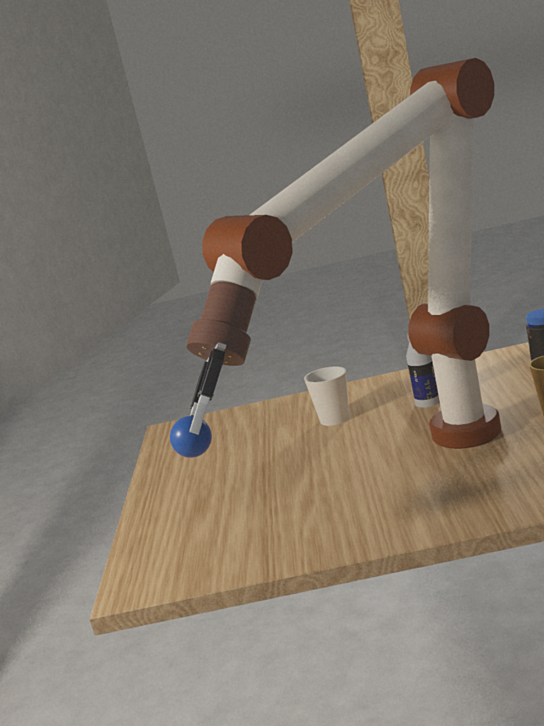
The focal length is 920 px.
I need to know which is nearer the camera, the ball at 190,439 or the bottle at 422,378.
Answer:
the ball
I need to know which is nearer the camera, the spot at 108,283 or the cup at 329,394.
Answer:
the cup at 329,394
I need to know which is nearer the camera, the spot at 233,327 or the spot at 496,415.
Answer:
the spot at 233,327
I need to know which is nearer the camera, the spot at 21,223 or the spot at 468,432.
Answer:
the spot at 468,432
I need to know which is nearer the camera, the spot at 189,679 or the spot at 438,238.
Answer:
the spot at 438,238
Could you tell me how far apart the cup at 329,394 and the bottle at 422,378 really are?
Answer:
approximately 18 cm
